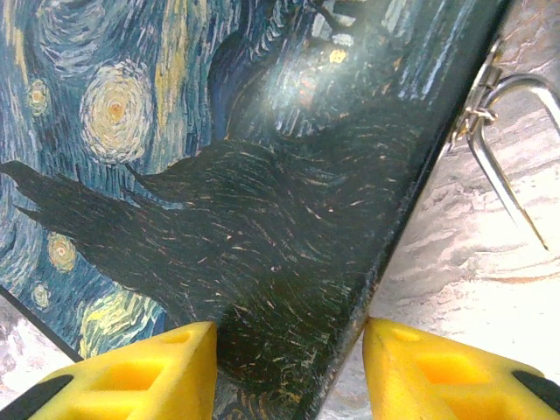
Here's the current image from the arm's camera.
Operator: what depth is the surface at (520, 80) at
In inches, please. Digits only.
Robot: 5.2
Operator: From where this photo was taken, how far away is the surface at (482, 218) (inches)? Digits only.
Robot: 5.5
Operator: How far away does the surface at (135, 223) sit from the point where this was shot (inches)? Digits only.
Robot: 4.5
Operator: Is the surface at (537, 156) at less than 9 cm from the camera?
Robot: No.
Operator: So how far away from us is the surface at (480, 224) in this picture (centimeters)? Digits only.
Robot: 13.9
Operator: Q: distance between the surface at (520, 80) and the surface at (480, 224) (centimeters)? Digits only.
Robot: 5.8
